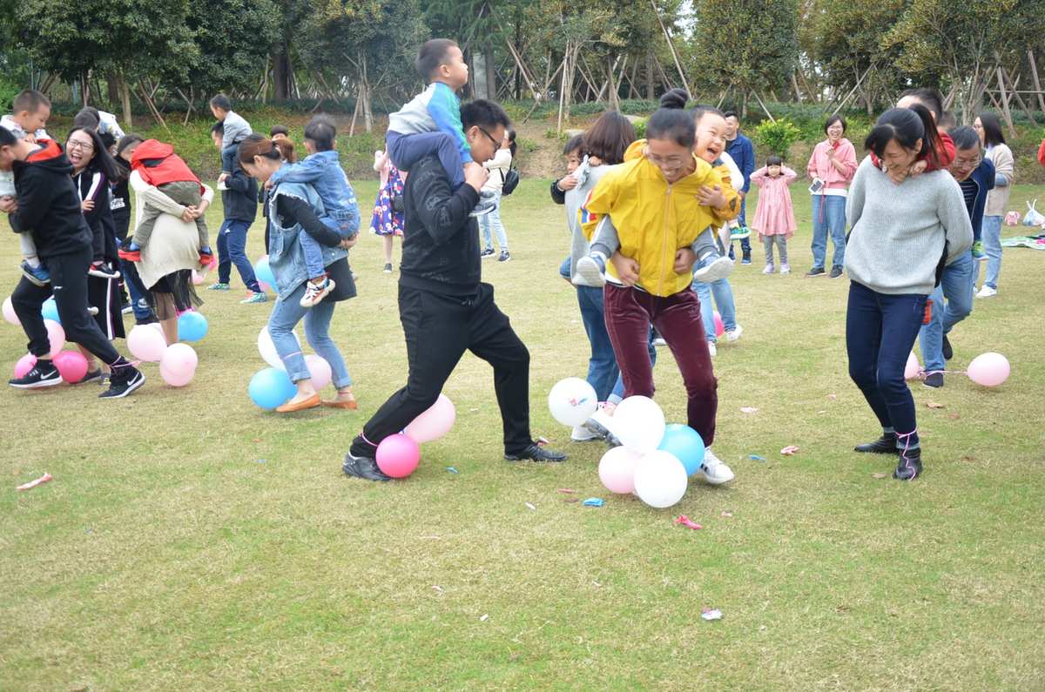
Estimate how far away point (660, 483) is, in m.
4.324
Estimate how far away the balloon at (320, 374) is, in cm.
626.6
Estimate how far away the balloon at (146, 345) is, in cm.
712.1
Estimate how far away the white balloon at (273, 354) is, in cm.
638.7
